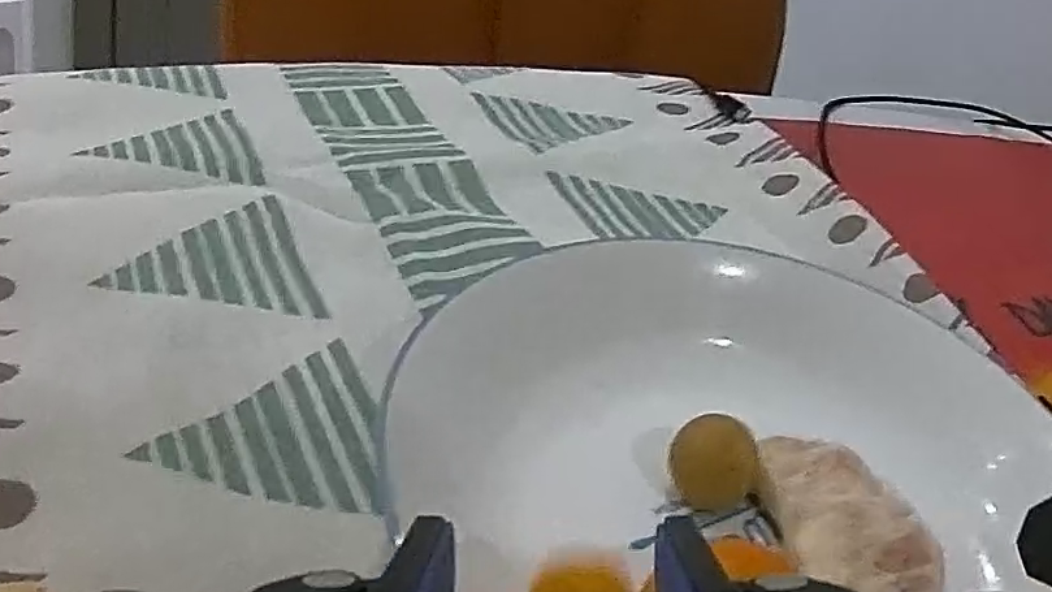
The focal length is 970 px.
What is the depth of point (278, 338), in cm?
28.0
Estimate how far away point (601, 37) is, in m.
0.771
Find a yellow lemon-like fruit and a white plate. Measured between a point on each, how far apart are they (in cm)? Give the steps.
Yellow lemon-like fruit: pixel (715, 471), depth ≈ 24.9 cm
White plate: pixel (542, 394), depth ≈ 27.0 cm
Offset in the image plane ≈ 4.9 cm
Depth offset = 27.0 - 24.9 = 2.1 cm
Distance = sqrt(offset in the image plane^2 + depth offset^2) = sqrt(4.9^2 + 2.1^2) = 5.3 cm
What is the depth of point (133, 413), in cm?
24.1
